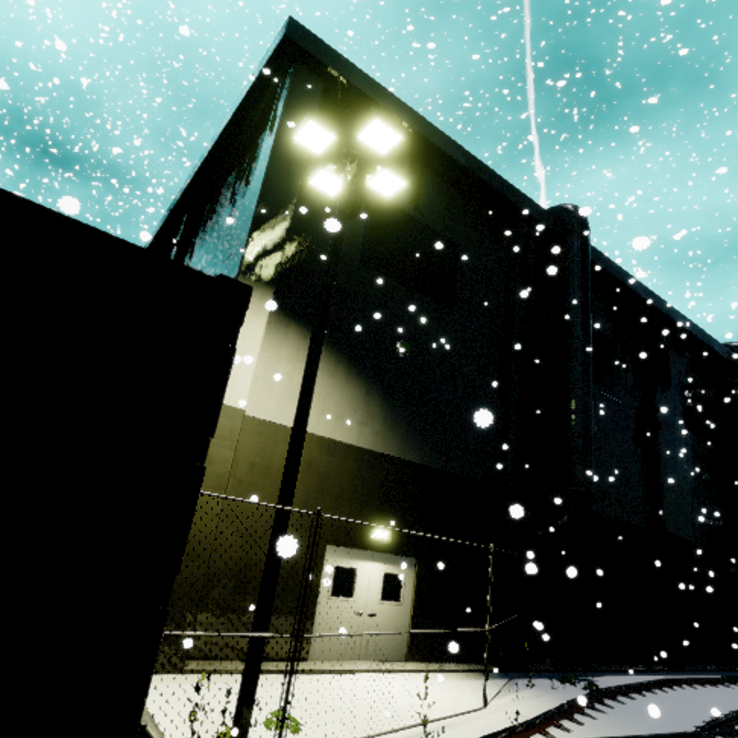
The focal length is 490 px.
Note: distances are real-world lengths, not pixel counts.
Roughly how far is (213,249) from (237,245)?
5.18 m

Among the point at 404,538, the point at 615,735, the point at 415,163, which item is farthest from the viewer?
the point at 415,163

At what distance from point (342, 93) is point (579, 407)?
1247 centimetres

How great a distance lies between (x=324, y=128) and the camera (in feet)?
28.9

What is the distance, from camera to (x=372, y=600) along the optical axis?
12.6m

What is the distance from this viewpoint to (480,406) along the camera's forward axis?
1627 centimetres

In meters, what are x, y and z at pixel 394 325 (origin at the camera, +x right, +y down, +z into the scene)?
(0.72, -1.33, 14.56)

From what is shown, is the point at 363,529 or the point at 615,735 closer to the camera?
the point at 615,735

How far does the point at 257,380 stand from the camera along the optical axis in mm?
11576

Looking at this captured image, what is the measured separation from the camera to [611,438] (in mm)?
20834

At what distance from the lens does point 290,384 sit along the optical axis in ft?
39.7

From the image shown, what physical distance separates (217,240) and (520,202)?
1111cm

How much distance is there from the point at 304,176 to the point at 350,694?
12427 millimetres

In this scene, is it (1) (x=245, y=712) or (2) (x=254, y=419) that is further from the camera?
(2) (x=254, y=419)

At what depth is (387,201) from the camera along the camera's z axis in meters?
15.3

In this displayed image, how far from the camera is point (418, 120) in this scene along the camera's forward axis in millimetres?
15354

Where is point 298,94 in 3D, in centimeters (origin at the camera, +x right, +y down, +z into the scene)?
(-200, -769, 1319)

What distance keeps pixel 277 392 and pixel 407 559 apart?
232 inches

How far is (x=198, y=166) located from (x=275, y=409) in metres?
11.9

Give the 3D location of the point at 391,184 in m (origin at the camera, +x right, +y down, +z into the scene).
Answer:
(0.44, -3.88, 10.04)

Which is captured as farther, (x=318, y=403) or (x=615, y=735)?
(x=318, y=403)

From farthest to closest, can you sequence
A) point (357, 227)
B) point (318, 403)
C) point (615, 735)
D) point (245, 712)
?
point (357, 227)
point (318, 403)
point (615, 735)
point (245, 712)

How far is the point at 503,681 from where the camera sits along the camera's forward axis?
43.2 feet
